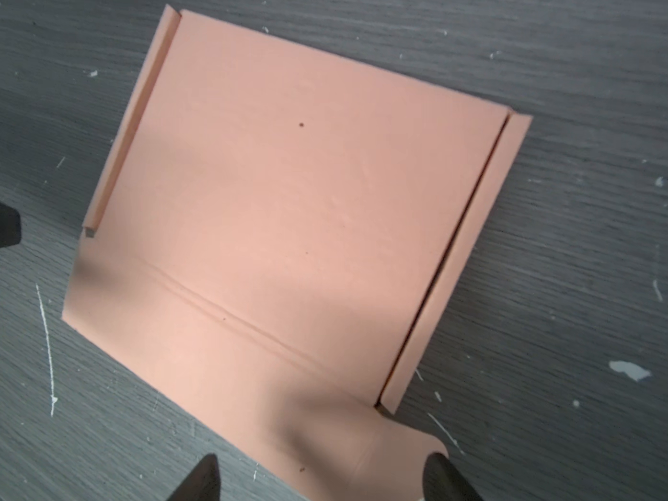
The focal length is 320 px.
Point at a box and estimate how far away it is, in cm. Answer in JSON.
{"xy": [298, 234], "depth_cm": 11.8}
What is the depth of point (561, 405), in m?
0.128
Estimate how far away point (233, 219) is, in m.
0.126
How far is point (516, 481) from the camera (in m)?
0.131
